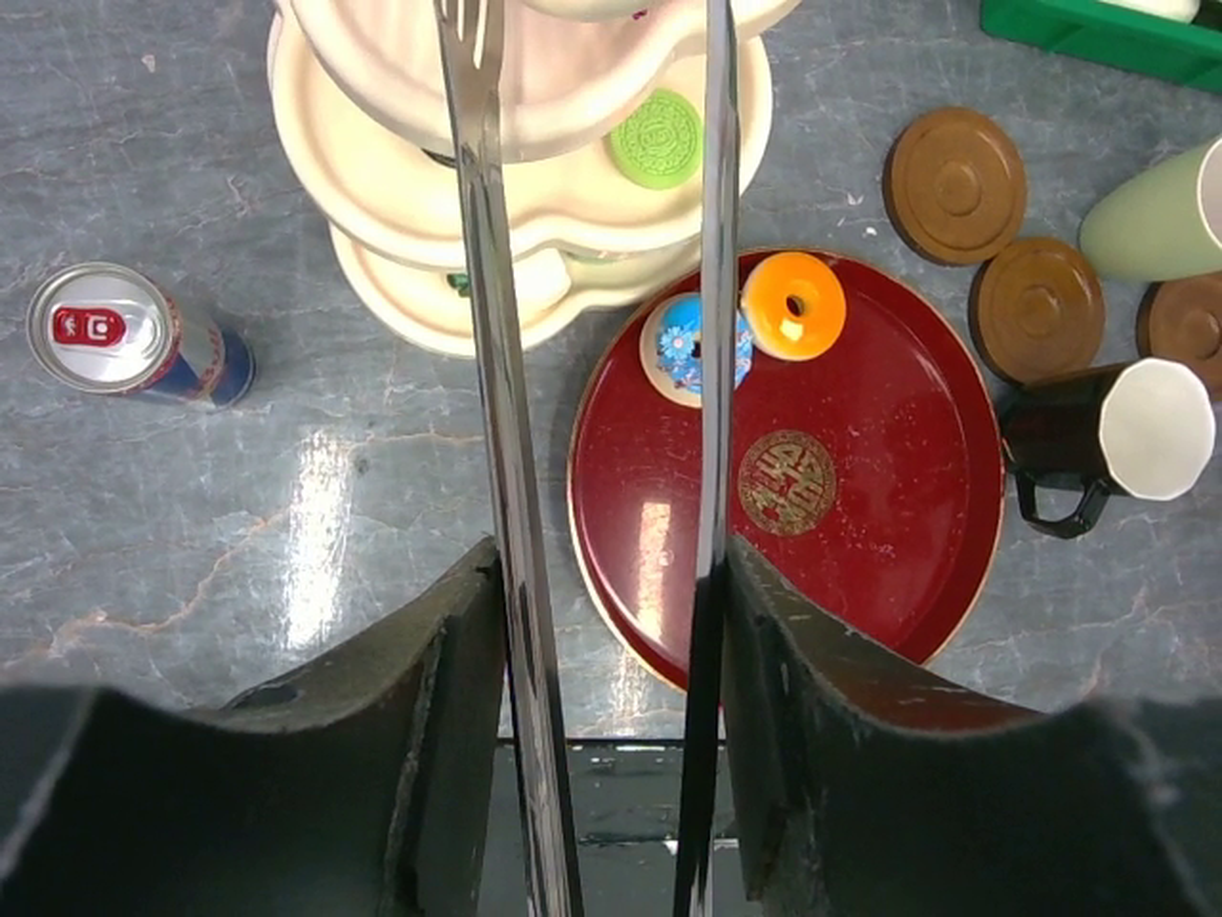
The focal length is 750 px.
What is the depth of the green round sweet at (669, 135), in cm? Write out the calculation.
Actual size ≈ 4.4 cm
Edge pixels: (628, 177), (695, 110)
Apparent size = √((695 - 628)² + (177 - 110)²) = 95 px
Distance from the camera = focal length · actual size / apparent size = 750 · 4.4 / 95 = 34.7 cm
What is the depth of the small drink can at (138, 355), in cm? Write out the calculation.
Actual size ≈ 4.7 cm
Edge pixels: (132, 397), (149, 281)
Apparent size = √((149 - 132)² + (397 - 281)²) = 117 px
Distance from the camera = focal length · actual size / apparent size = 750 · 4.7 / 117 = 30.1 cm
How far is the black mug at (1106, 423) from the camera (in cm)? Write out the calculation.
Actual size ≈ 7.9 cm
Edge pixels: (1092, 368), (1125, 494)
Apparent size = √((1125 - 1092)² + (494 - 368)²) = 130 px
Distance from the camera = focal length · actual size / apparent size = 750 · 7.9 / 130 = 45.6 cm
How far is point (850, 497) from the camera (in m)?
0.508
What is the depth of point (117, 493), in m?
0.411
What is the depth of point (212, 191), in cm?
42.2
